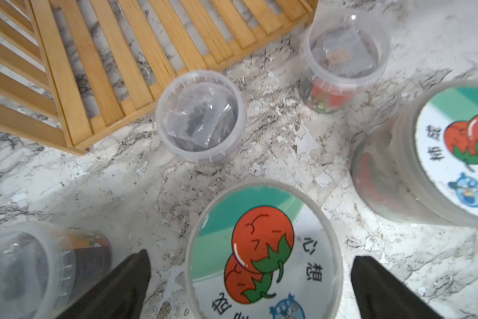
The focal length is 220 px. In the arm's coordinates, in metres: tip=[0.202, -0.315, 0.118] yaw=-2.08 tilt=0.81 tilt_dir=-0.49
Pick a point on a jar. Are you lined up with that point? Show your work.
Jar: at (263, 257)
Spot straight below the gripper: (249, 261)
Error right in the picture ≈ 0.007 m
Error up in the picture ≈ 0.002 m
Picture right, in the arm's axes = (cos(yaw), sin(yaw)) = (cos(-2.08), sin(-2.08)) = (-0.487, -0.873)
Picture up, in the arm's axes = (-sin(yaw), cos(yaw)) = (0.873, -0.487)
Move = error right × picture right + error up × picture up = 0.007 × (-0.487, -0.873) + 0.002 × (0.873, -0.487) = (-0.002, -0.007) m
Goal = tip + move = (0.202, -0.315) + (-0.002, -0.007) = (0.200, -0.322) m
Length of the move = √((-0.002)² + (-0.007)²) = 0.007 m
Lined up (within 0.02 m)? 0.007 < 0.02, so yes
